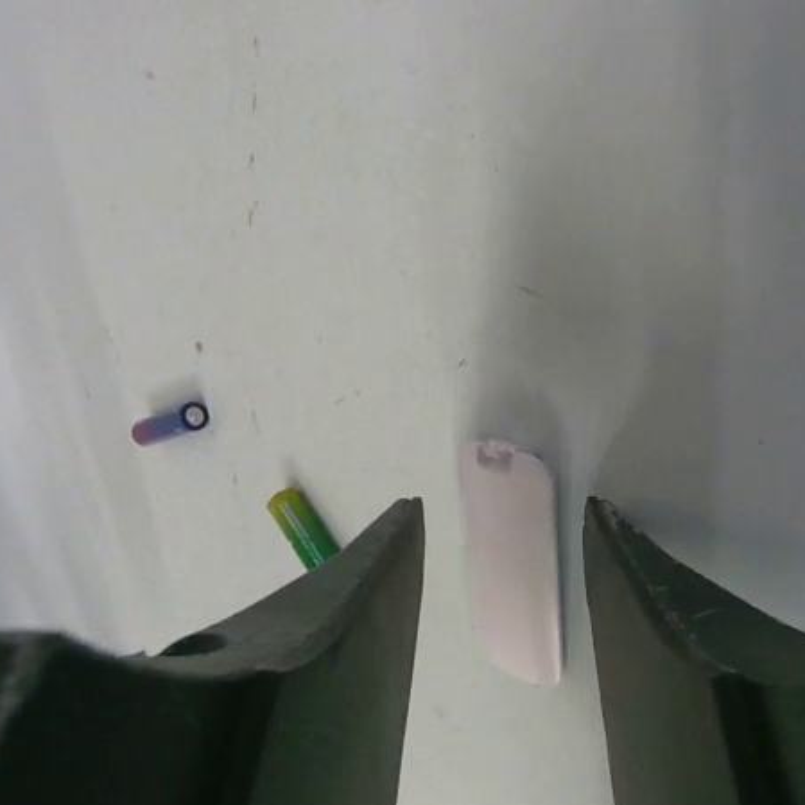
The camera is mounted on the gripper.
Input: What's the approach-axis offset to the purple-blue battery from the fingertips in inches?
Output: 3.0 in
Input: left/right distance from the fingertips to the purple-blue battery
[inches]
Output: left: 4.3 in
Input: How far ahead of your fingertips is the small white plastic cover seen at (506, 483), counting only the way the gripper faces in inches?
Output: 0.6 in
